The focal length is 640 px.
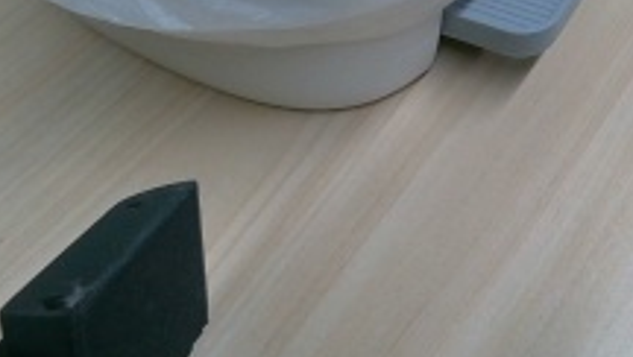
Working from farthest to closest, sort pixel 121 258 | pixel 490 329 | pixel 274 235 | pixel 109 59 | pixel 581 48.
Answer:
pixel 109 59, pixel 581 48, pixel 274 235, pixel 490 329, pixel 121 258

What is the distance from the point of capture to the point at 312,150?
0.679ft

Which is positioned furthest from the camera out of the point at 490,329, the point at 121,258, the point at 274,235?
the point at 274,235

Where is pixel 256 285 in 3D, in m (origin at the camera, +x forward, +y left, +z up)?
(0.186, 0.017, -0.031)

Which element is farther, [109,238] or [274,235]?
[274,235]

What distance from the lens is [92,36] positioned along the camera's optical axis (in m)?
0.245

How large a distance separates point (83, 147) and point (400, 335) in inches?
4.75

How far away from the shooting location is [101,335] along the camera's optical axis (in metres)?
0.073

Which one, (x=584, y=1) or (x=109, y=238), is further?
(x=584, y=1)

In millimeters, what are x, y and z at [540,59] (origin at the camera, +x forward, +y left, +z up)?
(216, -79, 42)

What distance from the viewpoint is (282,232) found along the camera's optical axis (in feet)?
0.633

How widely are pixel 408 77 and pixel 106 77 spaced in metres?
0.107

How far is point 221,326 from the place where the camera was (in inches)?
7.10

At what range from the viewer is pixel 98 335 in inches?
2.85

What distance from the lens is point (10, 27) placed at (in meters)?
0.252

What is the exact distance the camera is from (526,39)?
0.187 m

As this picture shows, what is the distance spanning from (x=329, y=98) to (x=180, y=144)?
52mm

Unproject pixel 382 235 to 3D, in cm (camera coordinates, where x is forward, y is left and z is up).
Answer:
(18.8, -2.0, -1.7)

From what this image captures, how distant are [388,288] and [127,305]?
111mm

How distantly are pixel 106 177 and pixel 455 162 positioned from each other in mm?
111

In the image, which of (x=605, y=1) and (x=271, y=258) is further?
(x=605, y=1)

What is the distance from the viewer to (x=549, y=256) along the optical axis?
178 mm

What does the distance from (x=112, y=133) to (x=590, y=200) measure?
0.156 metres
